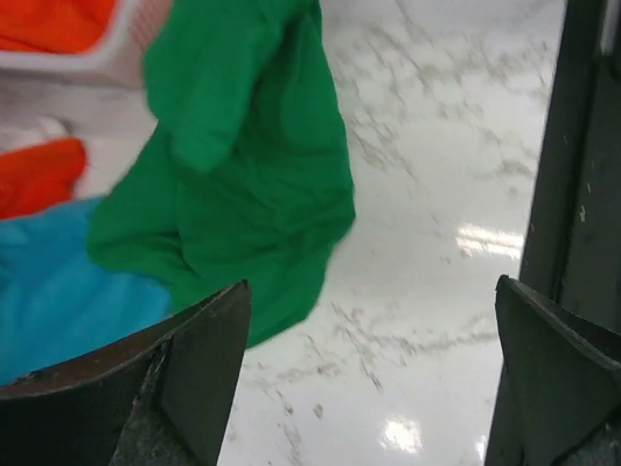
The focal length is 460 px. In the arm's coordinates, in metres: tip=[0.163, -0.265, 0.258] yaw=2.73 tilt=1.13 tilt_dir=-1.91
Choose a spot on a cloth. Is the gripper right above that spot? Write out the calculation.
Cloth: at (236, 193)
Going straight down, the gripper lands at: (423, 325)
Gap right in the image ≈ -0.153 m
Gap up in the image ≈ 0.111 m
Image right, in the arm's axes = (cos(yaw), sin(yaw)) = (cos(2.73), sin(2.73)) = (-0.916, 0.400)
Image up, in the arm's axes = (-sin(yaw), cos(yaw)) = (-0.400, -0.916)
Move = gap right × image right + gap up × image up = -0.153 × (-0.916, 0.400) + 0.111 × (-0.400, -0.916) = (0.096, -0.163) m
New position = tip + move = (0.163, -0.265) + (0.096, -0.163) = (0.259, -0.428) m
Length of the move = √(0.096² + (-0.163)²) = 0.189 m
Lined up (within 0.02 m)? 0.189 ≥ 0.02, so no
